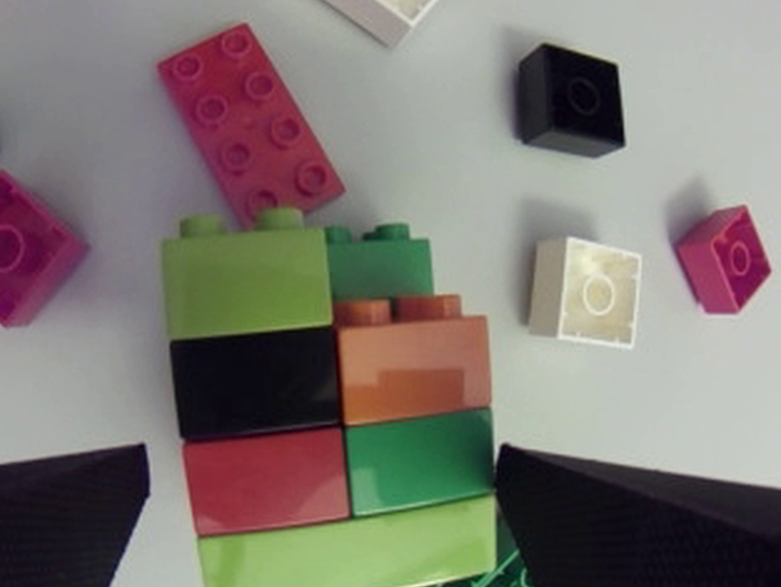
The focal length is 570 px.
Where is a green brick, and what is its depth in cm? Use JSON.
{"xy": [243, 278], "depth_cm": 10.5}
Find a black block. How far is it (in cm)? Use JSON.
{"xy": [255, 380], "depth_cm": 10.5}
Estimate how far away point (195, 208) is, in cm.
16.5
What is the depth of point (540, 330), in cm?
17.1
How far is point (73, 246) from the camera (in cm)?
14.2
